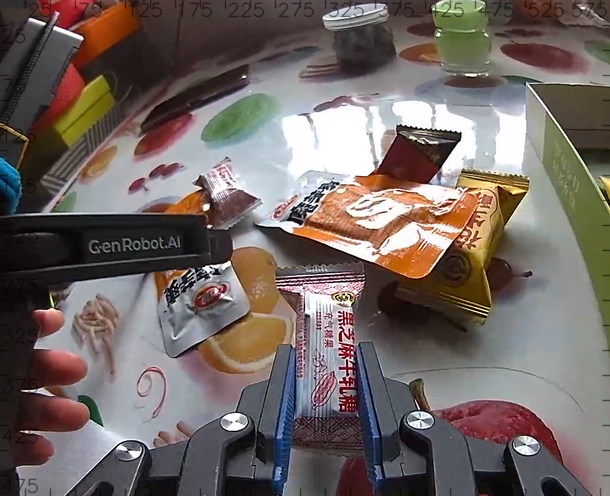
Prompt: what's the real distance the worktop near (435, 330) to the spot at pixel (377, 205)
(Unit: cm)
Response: 6.3

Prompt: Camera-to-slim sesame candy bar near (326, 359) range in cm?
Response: 10.9

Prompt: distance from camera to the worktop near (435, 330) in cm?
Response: 13.1

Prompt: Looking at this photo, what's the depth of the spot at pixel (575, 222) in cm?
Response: 12.9

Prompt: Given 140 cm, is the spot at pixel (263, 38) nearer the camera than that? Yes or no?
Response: yes

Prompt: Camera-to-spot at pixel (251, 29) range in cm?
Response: 56.3

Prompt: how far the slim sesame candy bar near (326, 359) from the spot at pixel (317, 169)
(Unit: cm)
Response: 14.8

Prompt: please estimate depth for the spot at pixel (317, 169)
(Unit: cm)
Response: 22.8

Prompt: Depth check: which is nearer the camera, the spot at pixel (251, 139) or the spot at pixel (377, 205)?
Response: spot at pixel (377, 205)

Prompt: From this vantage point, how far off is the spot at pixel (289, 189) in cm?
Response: 22.2

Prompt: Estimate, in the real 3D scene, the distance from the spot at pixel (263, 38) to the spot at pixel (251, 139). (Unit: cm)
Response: 41.6

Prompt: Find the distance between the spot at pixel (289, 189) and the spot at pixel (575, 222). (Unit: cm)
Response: 16.7

